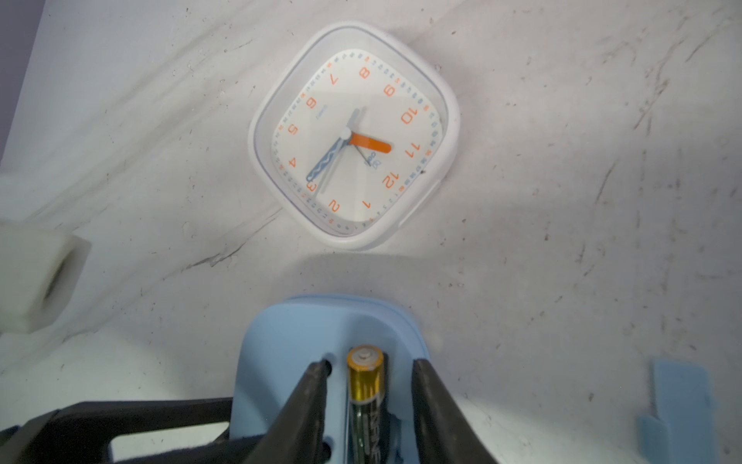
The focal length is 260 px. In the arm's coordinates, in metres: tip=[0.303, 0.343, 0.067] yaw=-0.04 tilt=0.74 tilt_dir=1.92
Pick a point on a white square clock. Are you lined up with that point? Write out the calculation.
White square clock: at (353, 137)
Where the gripper would land if lowered vertically: (368, 374)
Error right in the image: about -0.012 m
Error up in the image: about 0.098 m
Image right, in the arm's axes = (cos(yaw), sin(yaw)) = (cos(-0.04), sin(-0.04)) = (0.999, -0.040)
Image up, in the arm's axes = (-sin(yaw), cos(yaw)) = (0.040, 0.999)
Move = error right * image right + error up * image up = -0.012 * (0.999, -0.040) + 0.098 * (0.040, 0.999) = (-0.008, 0.098) m
Goal = tip + move = (0.303, 0.343) + (-0.008, 0.098) = (0.295, 0.441) m
Length of the move = sqrt((-0.008)^2 + 0.098^2) = 0.098 m
Lined up (within 0.02 m)? 0.098 >= 0.02, so no
